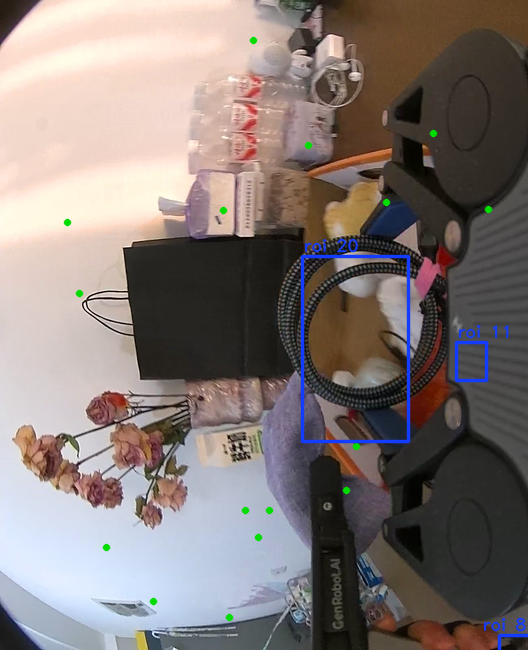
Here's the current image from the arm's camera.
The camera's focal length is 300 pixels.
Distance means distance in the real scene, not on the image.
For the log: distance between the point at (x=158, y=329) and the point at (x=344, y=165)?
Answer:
38.9 centimeters
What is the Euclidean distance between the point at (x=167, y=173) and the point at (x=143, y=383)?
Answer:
44.7 centimeters
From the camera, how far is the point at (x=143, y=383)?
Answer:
61.2 centimeters
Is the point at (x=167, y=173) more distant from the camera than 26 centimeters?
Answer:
Yes
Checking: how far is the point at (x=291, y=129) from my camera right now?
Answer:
42.7 centimeters
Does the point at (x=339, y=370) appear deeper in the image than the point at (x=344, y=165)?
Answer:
Yes
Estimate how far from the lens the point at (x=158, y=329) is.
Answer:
48.2 centimeters
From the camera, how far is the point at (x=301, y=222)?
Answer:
48.6 centimeters
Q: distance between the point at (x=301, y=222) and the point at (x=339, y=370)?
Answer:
25.1 centimeters
